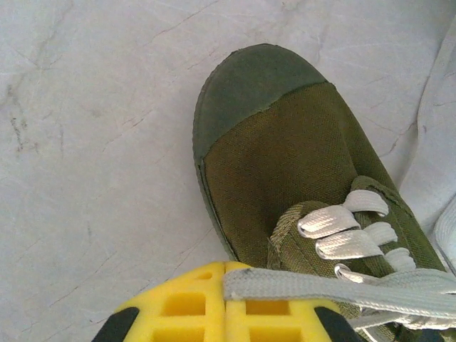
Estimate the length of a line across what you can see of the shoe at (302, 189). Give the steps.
Physical span: about 9.3 cm
Edges: (221, 238), (372, 148)
Span in the image = sqrt((372 - 221)^2 + (238 - 148)^2) = 176 px
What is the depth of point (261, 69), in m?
0.150
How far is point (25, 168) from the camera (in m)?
0.164
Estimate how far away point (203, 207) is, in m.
0.172
